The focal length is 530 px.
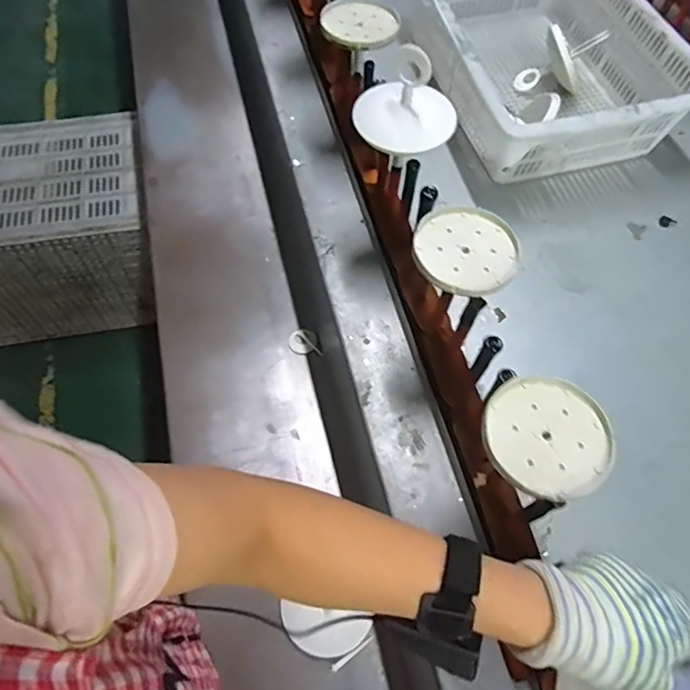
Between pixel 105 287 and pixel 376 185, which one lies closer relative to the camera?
pixel 376 185

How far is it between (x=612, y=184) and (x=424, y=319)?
42.9 cm

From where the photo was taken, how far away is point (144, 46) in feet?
4.44

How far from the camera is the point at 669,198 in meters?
0.86

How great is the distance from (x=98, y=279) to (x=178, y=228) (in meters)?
0.54

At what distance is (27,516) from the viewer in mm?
193

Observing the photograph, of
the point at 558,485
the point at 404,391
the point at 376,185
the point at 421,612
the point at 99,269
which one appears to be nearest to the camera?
the point at 421,612

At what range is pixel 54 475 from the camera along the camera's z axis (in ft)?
0.73

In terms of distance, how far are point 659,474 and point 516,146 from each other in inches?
19.36

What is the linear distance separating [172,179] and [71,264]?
467 millimetres

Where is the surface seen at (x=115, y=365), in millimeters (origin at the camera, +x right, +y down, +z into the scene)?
(-679, 62, 1578)

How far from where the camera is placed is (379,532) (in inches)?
14.23

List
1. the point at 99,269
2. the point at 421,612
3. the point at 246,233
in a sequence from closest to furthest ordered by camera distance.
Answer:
the point at 421,612
the point at 246,233
the point at 99,269

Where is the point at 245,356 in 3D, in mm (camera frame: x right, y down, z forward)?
(-170, 19, 906)

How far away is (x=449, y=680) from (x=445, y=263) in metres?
0.42

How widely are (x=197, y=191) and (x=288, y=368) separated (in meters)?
0.45

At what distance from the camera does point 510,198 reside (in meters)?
0.88

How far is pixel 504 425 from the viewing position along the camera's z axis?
477 mm

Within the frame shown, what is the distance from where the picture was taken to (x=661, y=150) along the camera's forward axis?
906mm

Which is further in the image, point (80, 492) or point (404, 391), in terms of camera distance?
point (404, 391)

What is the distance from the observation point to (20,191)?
51.72 inches

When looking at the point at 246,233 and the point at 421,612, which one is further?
the point at 246,233

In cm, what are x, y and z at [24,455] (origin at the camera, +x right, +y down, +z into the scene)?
(-12.9, 4.5, 21.6)
